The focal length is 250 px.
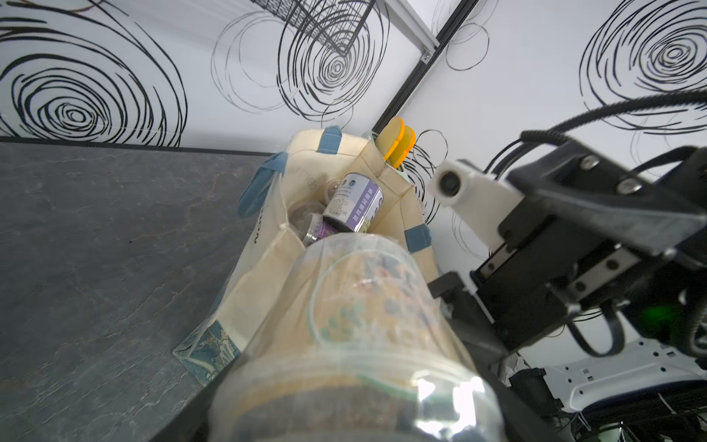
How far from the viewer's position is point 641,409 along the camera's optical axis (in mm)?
603

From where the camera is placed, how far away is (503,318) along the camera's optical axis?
0.182 meters

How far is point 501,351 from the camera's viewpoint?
0.570ft

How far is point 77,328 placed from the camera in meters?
0.259

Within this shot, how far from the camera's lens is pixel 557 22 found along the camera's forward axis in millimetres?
617

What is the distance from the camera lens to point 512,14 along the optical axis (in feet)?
2.185

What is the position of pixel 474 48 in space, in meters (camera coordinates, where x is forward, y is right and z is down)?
(0.726, 0.362, -0.483)

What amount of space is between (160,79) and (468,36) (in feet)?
2.606

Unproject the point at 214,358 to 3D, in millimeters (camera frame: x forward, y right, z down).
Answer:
(274, -151, 140)

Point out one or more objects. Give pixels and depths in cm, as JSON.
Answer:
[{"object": "small purple-labelled jar", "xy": [315, 230], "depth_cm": 35.0}, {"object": "purple-labelled can", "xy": [354, 203], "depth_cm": 36.6}]

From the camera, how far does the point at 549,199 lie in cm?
10.7

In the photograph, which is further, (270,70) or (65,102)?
(270,70)

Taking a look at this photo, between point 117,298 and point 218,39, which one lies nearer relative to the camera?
point 117,298

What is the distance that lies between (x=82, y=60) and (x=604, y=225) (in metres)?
0.589

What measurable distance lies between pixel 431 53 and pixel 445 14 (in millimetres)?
92

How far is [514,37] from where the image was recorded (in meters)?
0.670

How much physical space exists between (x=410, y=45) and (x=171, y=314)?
824 millimetres
